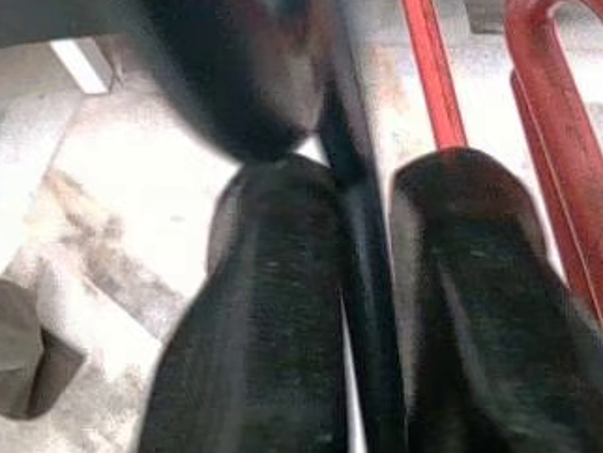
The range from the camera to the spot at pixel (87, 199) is 1017 millimeters.
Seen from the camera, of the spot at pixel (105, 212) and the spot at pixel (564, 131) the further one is the spot at pixel (105, 212).
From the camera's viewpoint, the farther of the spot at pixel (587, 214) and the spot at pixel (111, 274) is the spot at pixel (111, 274).
